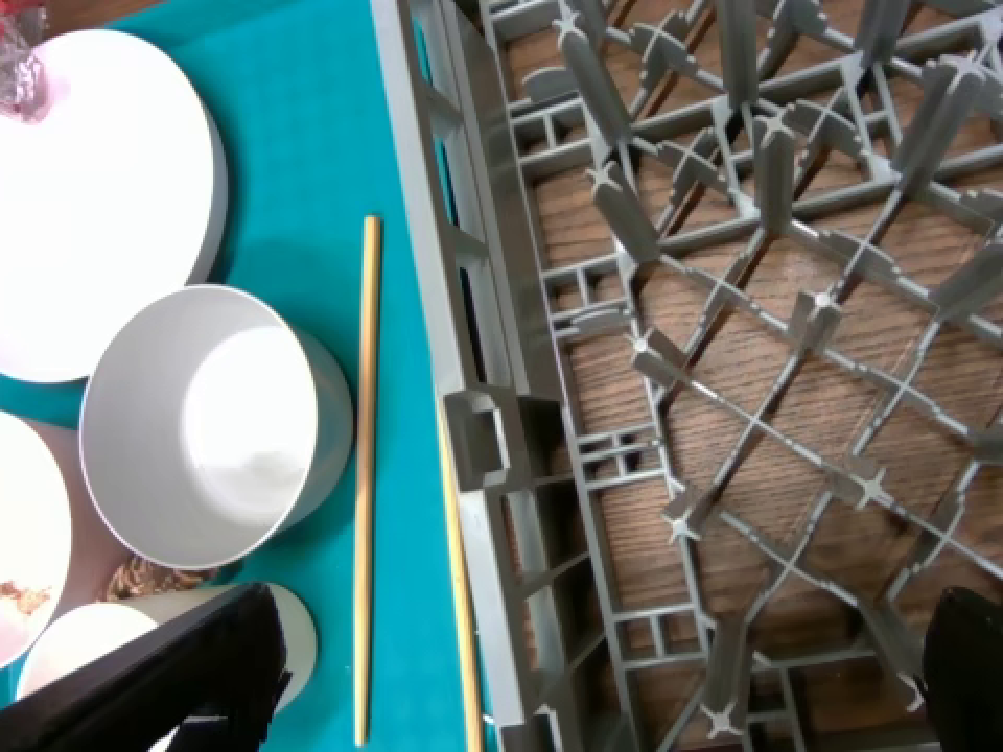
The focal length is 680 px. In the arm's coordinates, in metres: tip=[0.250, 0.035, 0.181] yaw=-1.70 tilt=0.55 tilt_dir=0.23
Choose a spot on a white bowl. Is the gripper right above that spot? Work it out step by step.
White bowl: pixel (84, 191)
Where the gripper would land: (678, 524)
Error right in the picture ≈ -0.334 m
Error up in the picture ≈ 0.156 m
Picture right, in the arm's axes = (cos(yaw), sin(yaw)) = (cos(-1.70), sin(-1.70)) = (-0.129, -0.992)
Picture up, in the arm's axes = (-sin(yaw), cos(yaw)) = (0.992, -0.129)
Move = error right × picture right + error up × picture up = -0.334 × (-0.129, -0.992) + 0.156 × (0.992, -0.129) = (0.198, 0.311) m
New position = tip + move = (0.250, 0.035) + (0.198, 0.311) = (0.448, 0.346) m
Distance to move = √(0.198² + 0.311²) = 0.369 m
Lined up (within 0.02 m)? 0.369 ≥ 0.02, so no
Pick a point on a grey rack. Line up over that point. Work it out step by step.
Grey rack: pixel (483, 237)
Where the gripper would land: (678, 524)
Error right in the picture ≈ -0.074 m
Error up in the picture ≈ 0.098 m
Picture right, in the arm's axes = (cos(yaw), sin(yaw)) = (cos(-1.70), sin(-1.70)) = (-0.129, -0.992)
Picture up, in the arm's axes = (-sin(yaw), cos(yaw)) = (0.992, -0.129)
Move = error right × picture right + error up × picture up = -0.074 × (-0.129, -0.992) + 0.098 × (0.992, -0.129) = (0.107, 0.061) m
New position = tip + move = (0.250, 0.035) + (0.107, 0.061) = (0.357, 0.096) m
Distance to move = √(0.107² + 0.061²) = 0.123 m
Lined up already (within 0.02 m)? 0.123 ≥ 0.02, so no
